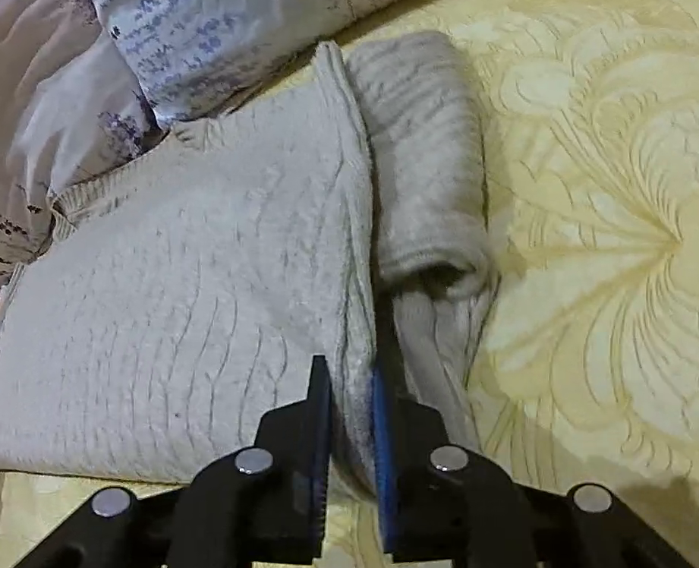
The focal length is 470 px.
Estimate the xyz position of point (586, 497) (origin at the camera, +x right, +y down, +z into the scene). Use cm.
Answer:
(4.0, 3.7, 6.7)

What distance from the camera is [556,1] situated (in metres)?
0.196

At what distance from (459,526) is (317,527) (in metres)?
0.024

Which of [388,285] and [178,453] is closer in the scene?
[388,285]

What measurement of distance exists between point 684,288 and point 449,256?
77 mm

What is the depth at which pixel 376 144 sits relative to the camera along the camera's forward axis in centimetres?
18.8

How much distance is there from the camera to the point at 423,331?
14.4 cm

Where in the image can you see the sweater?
(187, 278)

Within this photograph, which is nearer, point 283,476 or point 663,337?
point 283,476

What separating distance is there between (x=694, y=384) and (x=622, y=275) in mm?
43

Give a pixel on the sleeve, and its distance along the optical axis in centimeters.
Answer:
(430,171), 16.3 centimeters

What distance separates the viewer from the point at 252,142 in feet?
0.896

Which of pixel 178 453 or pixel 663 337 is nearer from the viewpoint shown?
pixel 663 337

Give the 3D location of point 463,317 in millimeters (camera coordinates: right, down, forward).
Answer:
(37, 11, 147)

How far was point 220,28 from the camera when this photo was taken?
0.869 ft

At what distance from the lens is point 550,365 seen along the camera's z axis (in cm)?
13.2

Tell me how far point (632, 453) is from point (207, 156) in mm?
289

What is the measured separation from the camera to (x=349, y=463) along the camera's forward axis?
0.362 ft

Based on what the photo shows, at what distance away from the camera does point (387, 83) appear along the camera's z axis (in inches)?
7.56
